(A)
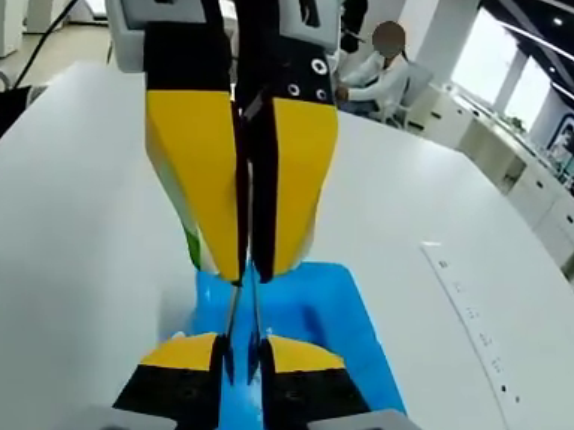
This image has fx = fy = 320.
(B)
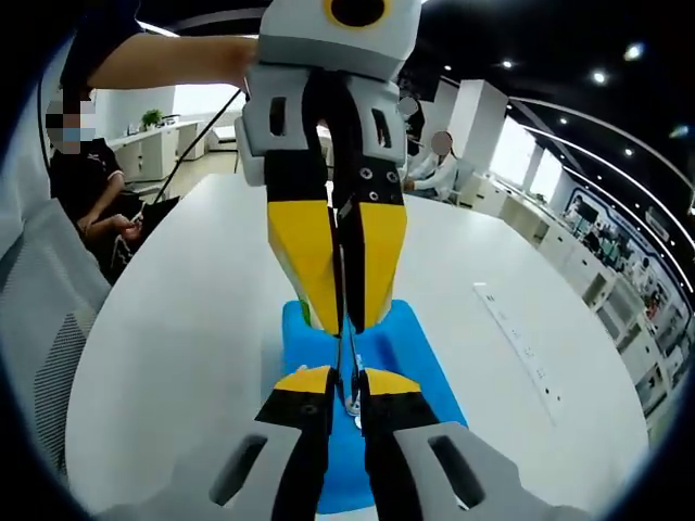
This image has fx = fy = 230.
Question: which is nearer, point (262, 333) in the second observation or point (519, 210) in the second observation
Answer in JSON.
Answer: {"value": "point (262, 333) in the second observation"}

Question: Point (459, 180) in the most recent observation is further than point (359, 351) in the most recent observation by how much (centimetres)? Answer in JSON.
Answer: {"value_cm": 186.6}

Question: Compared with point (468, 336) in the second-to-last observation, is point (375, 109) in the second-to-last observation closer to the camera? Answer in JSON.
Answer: {"value": false}

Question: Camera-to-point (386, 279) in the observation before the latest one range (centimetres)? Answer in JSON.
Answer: {"value_cm": 34.4}

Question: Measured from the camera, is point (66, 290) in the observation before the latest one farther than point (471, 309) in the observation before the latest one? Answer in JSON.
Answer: {"value": false}

